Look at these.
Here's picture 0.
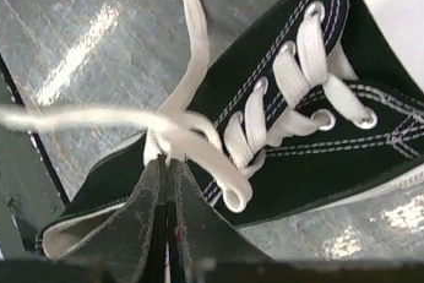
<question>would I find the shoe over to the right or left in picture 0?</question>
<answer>right</answer>
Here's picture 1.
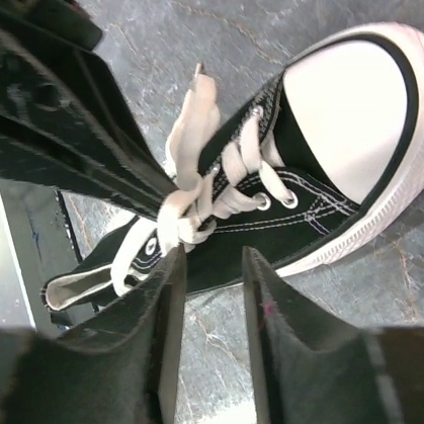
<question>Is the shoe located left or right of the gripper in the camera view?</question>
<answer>right</answer>
